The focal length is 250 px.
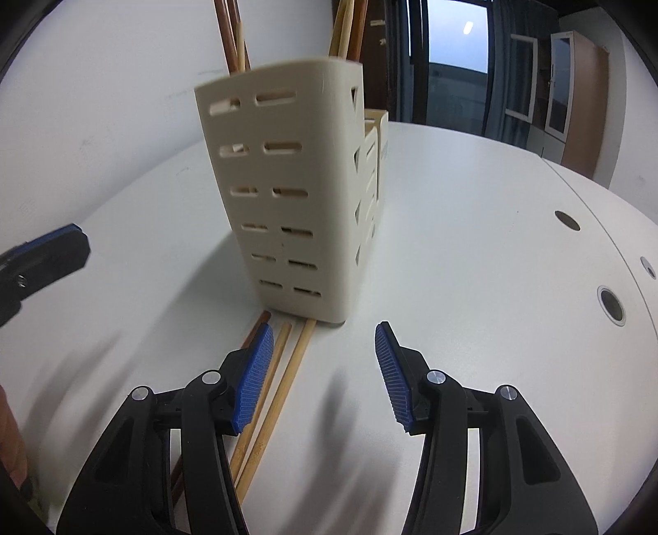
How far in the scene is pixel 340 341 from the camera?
0.174m

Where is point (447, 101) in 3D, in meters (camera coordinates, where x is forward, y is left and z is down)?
(2.287, -1.428, -2.056)

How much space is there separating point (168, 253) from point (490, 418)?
33.2 centimetres

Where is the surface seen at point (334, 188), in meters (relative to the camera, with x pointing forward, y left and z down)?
(0.109, -0.003, -0.037)

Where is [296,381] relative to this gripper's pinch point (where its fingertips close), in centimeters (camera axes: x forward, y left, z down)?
(2.4, 2.2, 3.5)

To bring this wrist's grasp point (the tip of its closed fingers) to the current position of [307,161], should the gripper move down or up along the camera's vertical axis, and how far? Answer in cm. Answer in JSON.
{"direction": "up", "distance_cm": 8.4}

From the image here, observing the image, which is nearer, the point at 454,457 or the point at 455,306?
the point at 454,457

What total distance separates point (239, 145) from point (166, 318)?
6.82 inches

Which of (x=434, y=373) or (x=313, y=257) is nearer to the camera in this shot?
(x=434, y=373)

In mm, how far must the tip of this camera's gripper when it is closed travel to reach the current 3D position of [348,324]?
56

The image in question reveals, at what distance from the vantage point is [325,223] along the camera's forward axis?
12.2 centimetres

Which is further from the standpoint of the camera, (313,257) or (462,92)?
(462,92)

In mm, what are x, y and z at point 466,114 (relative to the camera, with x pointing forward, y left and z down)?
(2284, -1674, -1907)

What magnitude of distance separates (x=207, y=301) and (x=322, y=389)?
0.130 meters

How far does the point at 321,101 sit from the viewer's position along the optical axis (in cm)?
8.2

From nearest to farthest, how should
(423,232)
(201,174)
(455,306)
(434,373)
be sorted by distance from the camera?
1. (434,373)
2. (455,306)
3. (423,232)
4. (201,174)

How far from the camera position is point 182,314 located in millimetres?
198

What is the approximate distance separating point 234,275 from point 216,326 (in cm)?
5.9

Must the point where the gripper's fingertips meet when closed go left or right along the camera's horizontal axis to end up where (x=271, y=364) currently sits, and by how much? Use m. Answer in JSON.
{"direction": "left", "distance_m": 0.040}

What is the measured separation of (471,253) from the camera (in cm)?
22.9

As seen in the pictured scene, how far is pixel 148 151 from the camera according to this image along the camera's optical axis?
1.980 ft

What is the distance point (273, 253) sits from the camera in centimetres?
14.6

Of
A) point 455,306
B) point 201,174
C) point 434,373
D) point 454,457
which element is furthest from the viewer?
point 201,174

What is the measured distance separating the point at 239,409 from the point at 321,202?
92 mm

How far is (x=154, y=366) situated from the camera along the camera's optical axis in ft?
0.523

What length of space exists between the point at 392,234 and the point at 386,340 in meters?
0.171

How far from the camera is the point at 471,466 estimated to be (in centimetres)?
9.5
